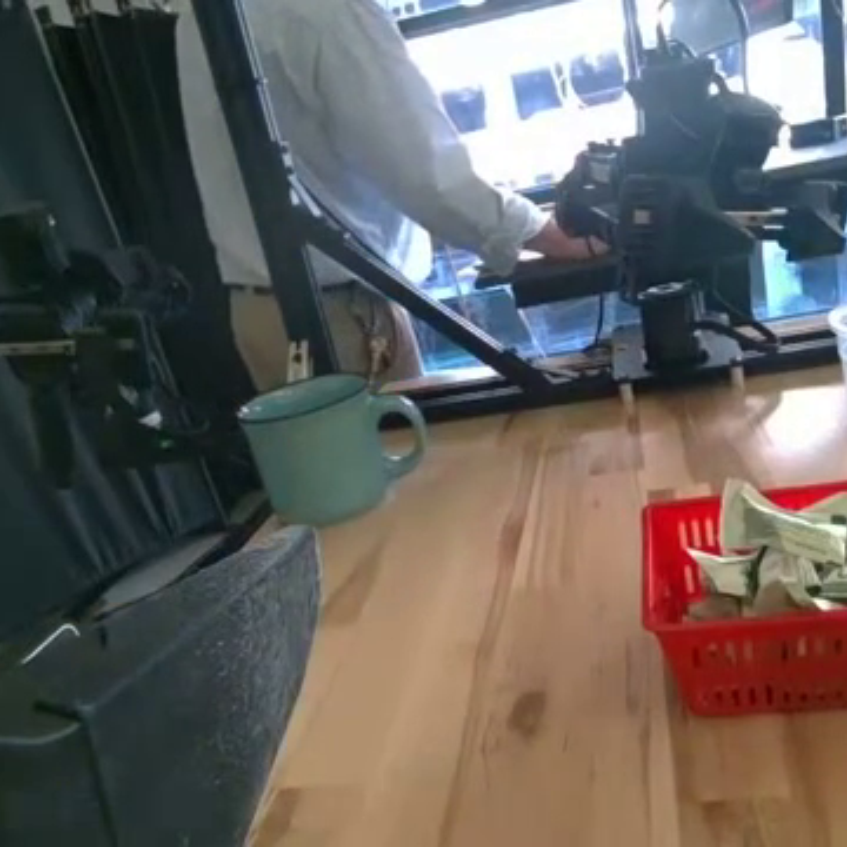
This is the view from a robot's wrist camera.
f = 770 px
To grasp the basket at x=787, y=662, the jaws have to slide right.
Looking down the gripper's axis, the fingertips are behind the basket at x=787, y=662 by 17 centimetres.
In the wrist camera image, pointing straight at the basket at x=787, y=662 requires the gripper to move down.
